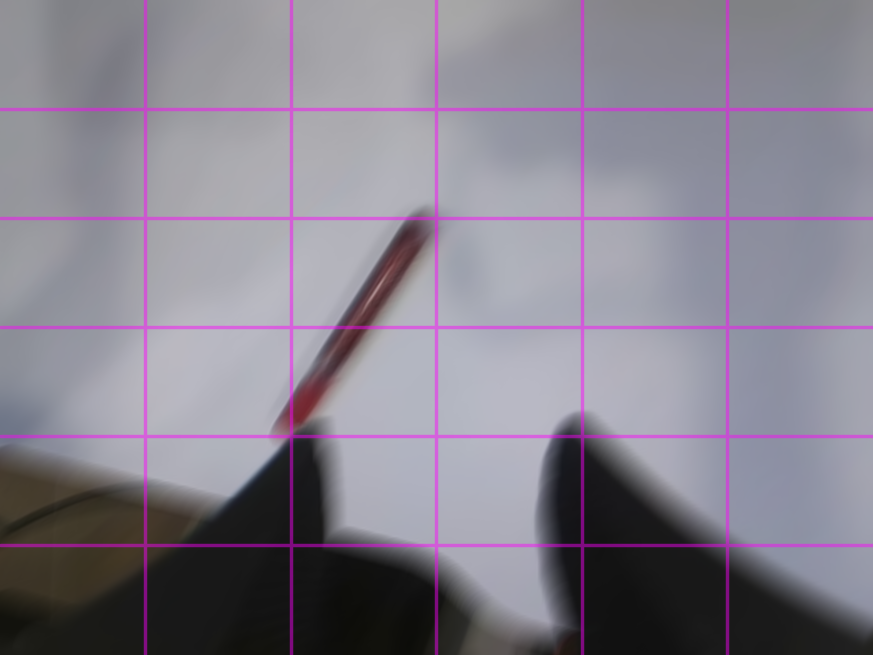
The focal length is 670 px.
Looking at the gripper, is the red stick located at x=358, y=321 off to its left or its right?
Left
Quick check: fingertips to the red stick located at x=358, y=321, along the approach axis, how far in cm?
19.7 centimetres
